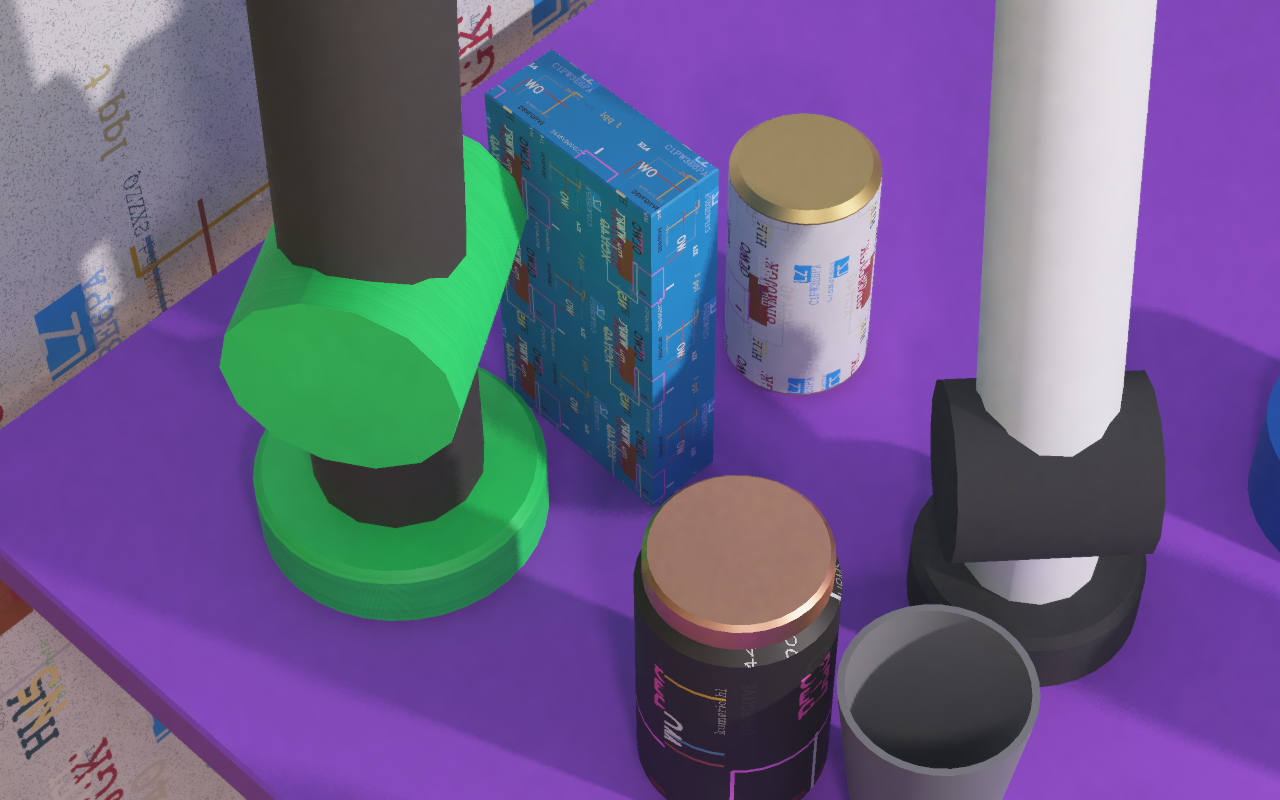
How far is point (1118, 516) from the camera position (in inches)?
40.27

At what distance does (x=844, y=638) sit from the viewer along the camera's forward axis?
1.11m

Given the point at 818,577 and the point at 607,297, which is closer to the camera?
the point at 818,577

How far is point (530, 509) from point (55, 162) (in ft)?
0.87

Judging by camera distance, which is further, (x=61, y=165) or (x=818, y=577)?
(x=61, y=165)

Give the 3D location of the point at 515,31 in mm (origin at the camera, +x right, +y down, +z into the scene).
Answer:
(-66, -195, 1379)

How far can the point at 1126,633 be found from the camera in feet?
3.60

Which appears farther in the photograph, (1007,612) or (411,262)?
(1007,612)

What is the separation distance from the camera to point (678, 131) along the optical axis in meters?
1.30

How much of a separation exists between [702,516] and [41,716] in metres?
0.55

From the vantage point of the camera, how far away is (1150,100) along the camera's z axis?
4.313 ft

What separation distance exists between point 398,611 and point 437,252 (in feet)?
0.62

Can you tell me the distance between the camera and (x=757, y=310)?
3.790 feet

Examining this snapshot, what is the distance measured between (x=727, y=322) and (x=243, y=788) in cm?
30.2

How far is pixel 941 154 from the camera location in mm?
1292

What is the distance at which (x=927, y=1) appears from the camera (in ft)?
4.47

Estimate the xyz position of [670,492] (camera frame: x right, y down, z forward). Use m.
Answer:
(0.014, 0.041, 1.158)

